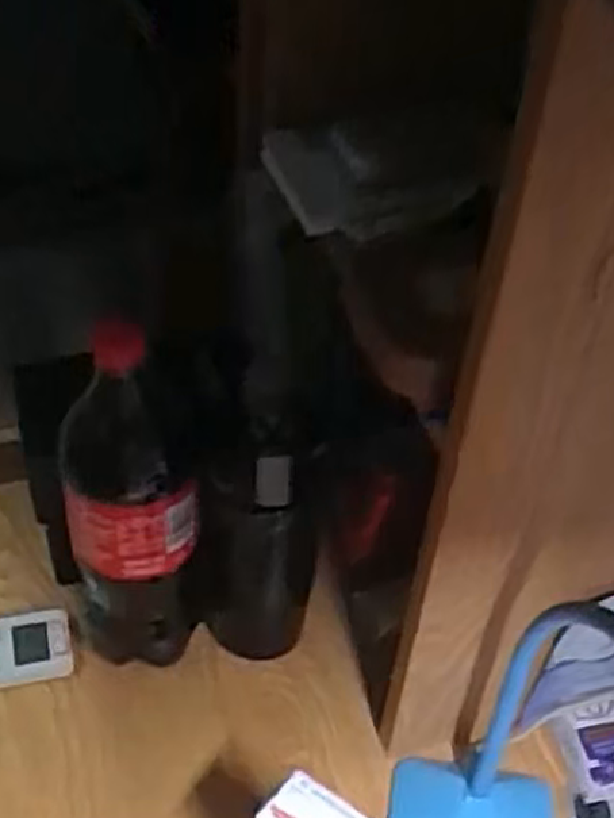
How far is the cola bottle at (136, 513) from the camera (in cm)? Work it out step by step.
Opposite edges: (105, 320), (156, 666)
Actual size ≈ 23.2 cm
Size in the image = √((156 − 105)² + (666 − 320)²) = 350 px
Focal length ≈ 1060 px
Depth = focal length × actual size ÷ size in the image = 1060 × 23.2 ÷ 350 = 70.3 cm
